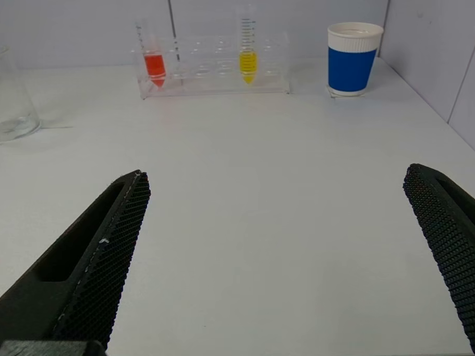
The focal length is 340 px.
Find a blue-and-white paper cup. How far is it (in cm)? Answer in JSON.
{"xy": [353, 37], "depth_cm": 45.4}
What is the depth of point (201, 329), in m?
0.228
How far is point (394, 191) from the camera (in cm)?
33.6
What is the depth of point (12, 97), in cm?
42.7
